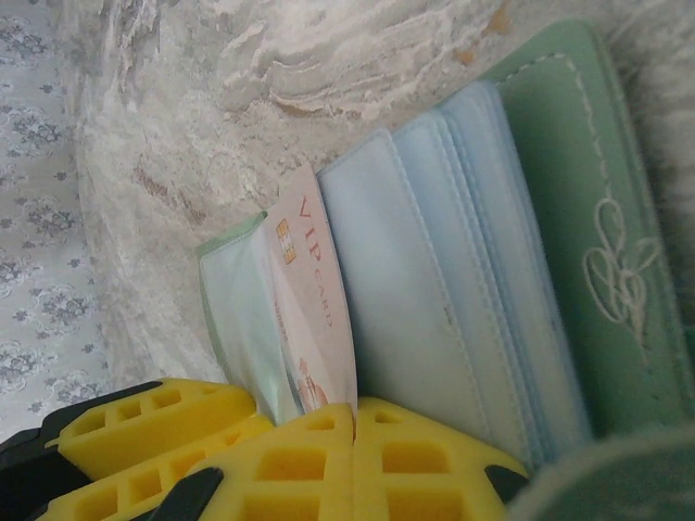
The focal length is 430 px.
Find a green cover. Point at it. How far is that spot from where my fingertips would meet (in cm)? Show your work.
Where the fingertips would meet: at (353, 421), depth ≈ 9.3 cm
Green cover: at (558, 86), depth ≈ 6.0 cm
Forward = object depth - fingertip depth = 6.0 - 9.3 = -3.3 cm
Right of the fingertips ≈ 2.9 cm
Down from the fingertips ≈ -6.0 cm
Straight-line distance = √(forward² + right² + down²) = √((-3.3)² + 2.9² + (-6.0)²) = 7.4 cm
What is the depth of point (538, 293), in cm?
6.5
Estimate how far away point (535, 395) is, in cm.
6.8
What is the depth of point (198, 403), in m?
0.149
